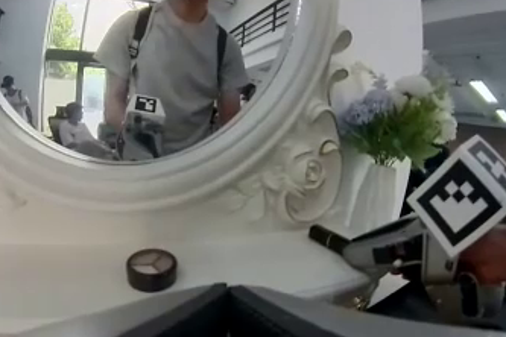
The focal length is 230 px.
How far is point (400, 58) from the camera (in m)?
0.423
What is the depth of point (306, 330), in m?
0.063
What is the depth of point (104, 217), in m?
0.239
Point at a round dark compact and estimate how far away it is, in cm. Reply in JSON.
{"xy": [151, 269], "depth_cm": 19.6}
